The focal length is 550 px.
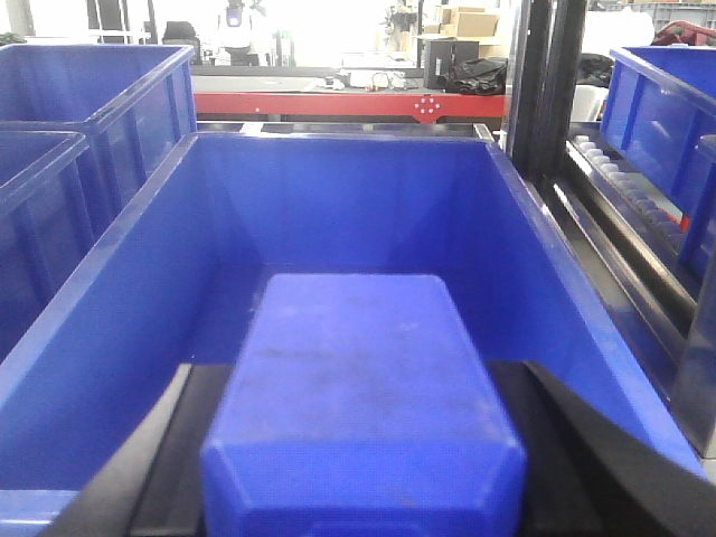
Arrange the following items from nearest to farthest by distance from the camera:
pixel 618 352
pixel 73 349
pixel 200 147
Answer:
1. pixel 618 352
2. pixel 73 349
3. pixel 200 147

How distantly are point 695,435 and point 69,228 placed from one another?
0.625 meters

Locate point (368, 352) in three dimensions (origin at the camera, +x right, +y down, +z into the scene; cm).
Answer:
(0.2, 1.6, 8.8)

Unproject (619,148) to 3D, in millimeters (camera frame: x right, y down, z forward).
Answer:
(475, -184, 1011)

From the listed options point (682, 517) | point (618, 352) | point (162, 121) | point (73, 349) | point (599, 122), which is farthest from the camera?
point (599, 122)

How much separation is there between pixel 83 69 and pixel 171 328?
28.78 inches

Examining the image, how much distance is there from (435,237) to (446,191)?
0.204ft

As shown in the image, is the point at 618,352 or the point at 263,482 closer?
the point at 263,482

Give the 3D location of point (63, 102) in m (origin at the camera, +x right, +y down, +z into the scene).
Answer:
(-0.557, -0.279, 1.057)

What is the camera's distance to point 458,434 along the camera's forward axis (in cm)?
7.2

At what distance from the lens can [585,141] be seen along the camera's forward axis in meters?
1.071

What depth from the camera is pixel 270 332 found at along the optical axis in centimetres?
9.4

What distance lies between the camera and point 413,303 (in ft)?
0.336

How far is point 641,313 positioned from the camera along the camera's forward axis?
0.657 m

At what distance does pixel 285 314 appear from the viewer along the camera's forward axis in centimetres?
9.9

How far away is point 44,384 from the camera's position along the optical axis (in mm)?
323

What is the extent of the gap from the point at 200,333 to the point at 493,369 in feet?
1.730

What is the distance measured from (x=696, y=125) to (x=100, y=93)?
1006 mm

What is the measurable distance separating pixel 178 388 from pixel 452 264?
2.070ft

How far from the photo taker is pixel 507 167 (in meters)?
0.567

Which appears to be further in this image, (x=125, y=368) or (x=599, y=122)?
(x=599, y=122)

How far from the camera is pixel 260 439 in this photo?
6.9 centimetres

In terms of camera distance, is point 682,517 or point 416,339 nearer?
point 682,517
